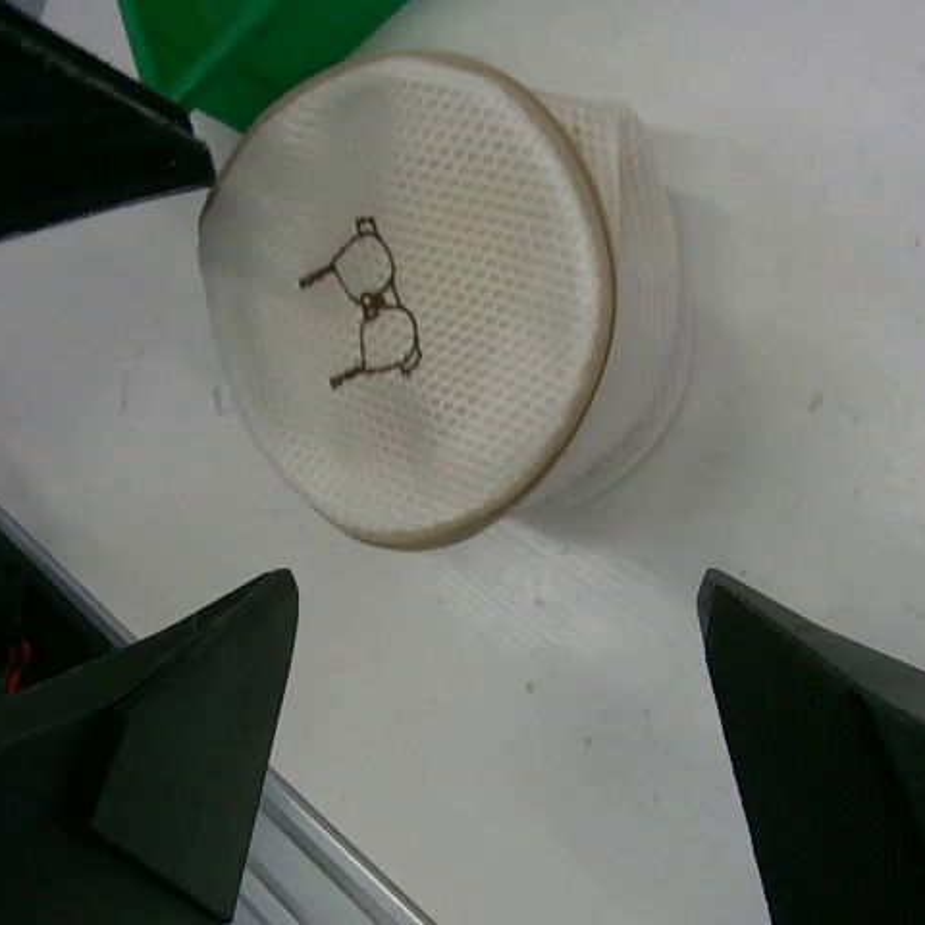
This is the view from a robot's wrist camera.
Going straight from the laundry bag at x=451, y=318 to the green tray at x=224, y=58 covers 23.5 cm.
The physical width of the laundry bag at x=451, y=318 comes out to 16.7 cm.
